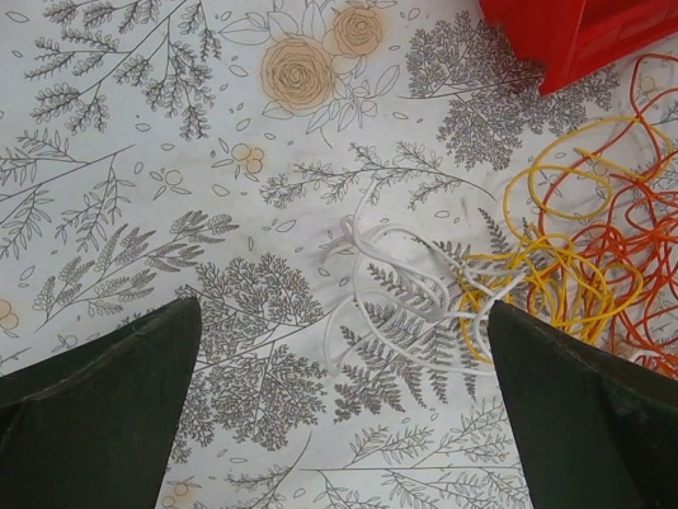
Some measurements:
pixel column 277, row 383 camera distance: 0.271 m
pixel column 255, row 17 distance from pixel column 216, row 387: 0.196 m
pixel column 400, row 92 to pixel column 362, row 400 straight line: 0.172 m
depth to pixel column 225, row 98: 0.259 m
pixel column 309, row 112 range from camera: 0.266 m
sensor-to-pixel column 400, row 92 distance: 0.273 m
